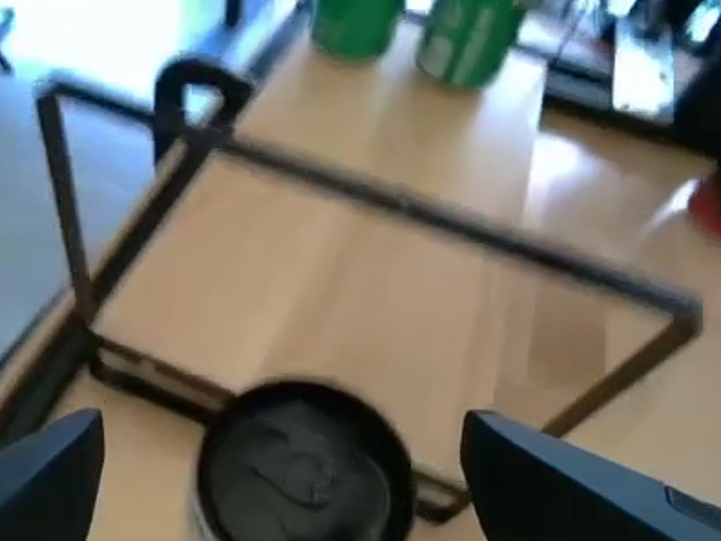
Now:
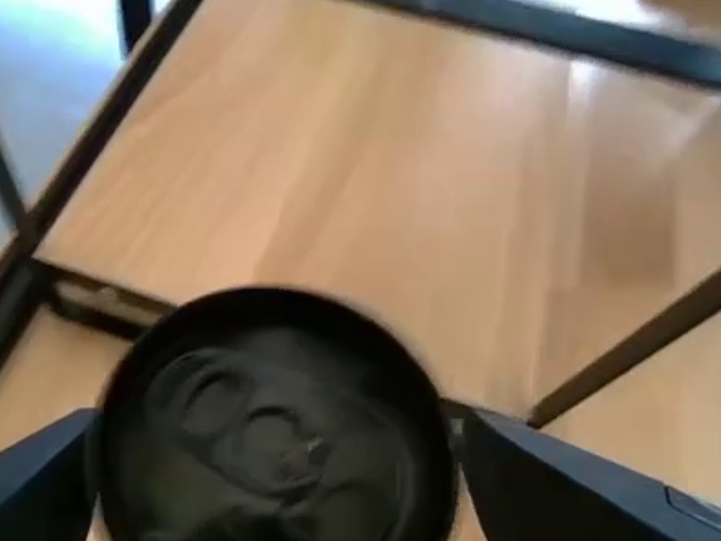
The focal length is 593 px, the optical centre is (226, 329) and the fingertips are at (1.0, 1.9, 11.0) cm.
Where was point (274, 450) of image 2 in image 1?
[306, 478]
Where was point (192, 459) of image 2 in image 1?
[260, 478]
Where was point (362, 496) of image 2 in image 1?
[357, 511]
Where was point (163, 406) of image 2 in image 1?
[240, 446]
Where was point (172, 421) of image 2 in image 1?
[246, 455]
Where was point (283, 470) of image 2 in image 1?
[311, 491]
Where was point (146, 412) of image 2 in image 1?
[230, 449]
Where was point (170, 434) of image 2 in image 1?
[245, 462]
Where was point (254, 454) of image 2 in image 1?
[294, 479]
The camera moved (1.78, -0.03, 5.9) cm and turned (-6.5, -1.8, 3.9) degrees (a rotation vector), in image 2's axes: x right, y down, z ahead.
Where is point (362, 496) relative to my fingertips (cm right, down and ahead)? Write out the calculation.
In image 1: (357, 511)
Lens distortion: small
Without the rotation = (357, 511) rotated by (6.5, 1.8, -3.9) degrees = (383, 431)
Parallax in y = 431 - 496 = -65 px
Pixels from centre = 431 - 329 = 102 px
Depth = (focal length × move down - pixels from centre × move ahead) / parallax = (593 × (-0.03) - 102 × 5.9) / (-65) = (-17.79 - 601.8) / (-65) = -619.59 / (-65) = 9.5 cm
Right of the camera = (x - centre x) × depth / focal length = (362 - 226) × 9.5 / 593 = 2.2 cm
Down from the camera = (y - centre y) × depth / focal length = (496 - 329) × 9.5 / 593 = 2.7 cm
From the fingertips = (right, down, depth) - fingertips = (2.2, 2.7, 9.5) - (1.0, 1.9, 11.0) = (1.2, 0.8, -1.5) cm
Would the fingertips close on that exact spot? yes
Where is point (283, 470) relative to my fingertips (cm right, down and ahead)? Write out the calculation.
In image 1: (311, 491)
Lens distortion: small
Without the rotation = (311, 491) rotated by (6.5, 1.8, -3.9) degrees = (336, 415)
Parallax in y = 415 - 470 = -55 px
Pixels from centre = 415 - 329 = 86 px
Depth = (focal length × move down - pixels from centre × move ahead) / parallax = (593 × (-0.03) - 86 × 5.9) / (-55) = (-17.79 - 507.4) / (-55) = -525.19 / (-55) = 9.5 cm
Right of the camera = (x - centre x) × depth / focal length = (283 - 226) × 9.5 / 593 = 0.9 cm
Down from the camera = (y - centre y) × depth / focal length = (470 - 329) × 9.5 / 593 = 2.3 cm
From the fingertips = (right, down, depth) - fingertips = (0.9, 2.3, 9.5) - (1.0, 1.9, 11.0) = (-0.1, 0.4, -1.5) cm
Would the fingertips close on that exact spot? yes
